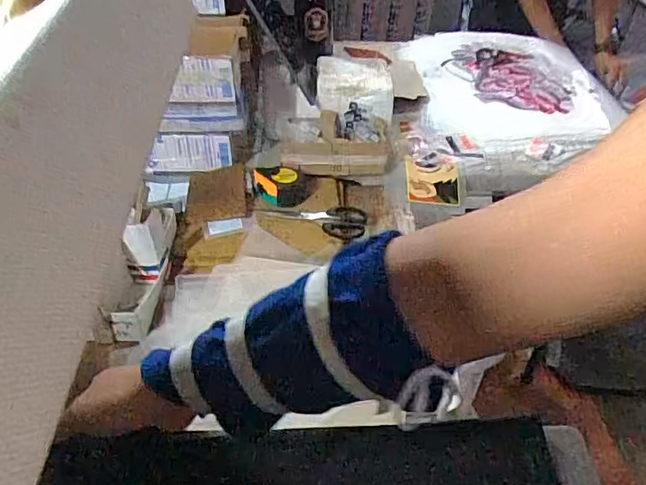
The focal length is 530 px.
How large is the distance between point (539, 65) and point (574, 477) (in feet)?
3.585

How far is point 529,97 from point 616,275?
39.09 inches

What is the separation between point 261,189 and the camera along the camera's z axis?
2.829 ft

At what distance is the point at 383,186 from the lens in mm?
932

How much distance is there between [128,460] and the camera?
1.411 ft

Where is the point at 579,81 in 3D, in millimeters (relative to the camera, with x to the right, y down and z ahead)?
(581, -366, 1195)

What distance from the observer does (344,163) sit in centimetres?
90.6

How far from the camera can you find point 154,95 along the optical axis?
0.778 m

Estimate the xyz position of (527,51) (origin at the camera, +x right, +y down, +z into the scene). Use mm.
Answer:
(517, -483, 1329)

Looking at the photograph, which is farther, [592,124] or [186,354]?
[592,124]

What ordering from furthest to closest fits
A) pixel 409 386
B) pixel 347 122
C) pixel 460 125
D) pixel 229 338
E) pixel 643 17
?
pixel 643 17, pixel 460 125, pixel 347 122, pixel 229 338, pixel 409 386

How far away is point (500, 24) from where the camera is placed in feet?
6.526

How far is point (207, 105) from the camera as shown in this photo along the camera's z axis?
0.811m

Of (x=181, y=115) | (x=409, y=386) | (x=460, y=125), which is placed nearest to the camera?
(x=409, y=386)

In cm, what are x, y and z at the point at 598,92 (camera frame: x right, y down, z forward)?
(60.7, -33.2, 116.4)

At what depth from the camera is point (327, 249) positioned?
799mm

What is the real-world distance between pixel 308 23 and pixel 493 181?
469mm

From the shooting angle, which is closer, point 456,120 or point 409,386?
point 409,386

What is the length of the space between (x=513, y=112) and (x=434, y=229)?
901 mm

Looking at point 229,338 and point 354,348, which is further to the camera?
point 229,338

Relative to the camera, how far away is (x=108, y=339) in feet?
2.230

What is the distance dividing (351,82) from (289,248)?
348 millimetres

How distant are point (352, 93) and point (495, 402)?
0.649 m
